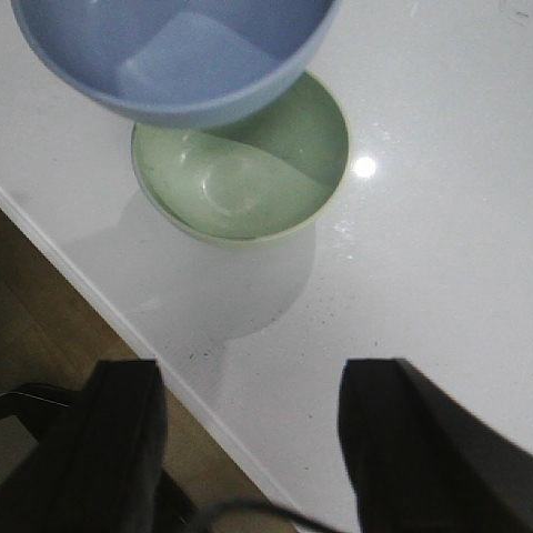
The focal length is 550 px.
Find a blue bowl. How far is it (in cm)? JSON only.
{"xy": [174, 63], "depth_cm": 29.9}
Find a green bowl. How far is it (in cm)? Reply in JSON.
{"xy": [249, 180], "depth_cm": 37.6}
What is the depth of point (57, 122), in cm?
41.0
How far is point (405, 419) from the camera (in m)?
0.09
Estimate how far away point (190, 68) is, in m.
0.30
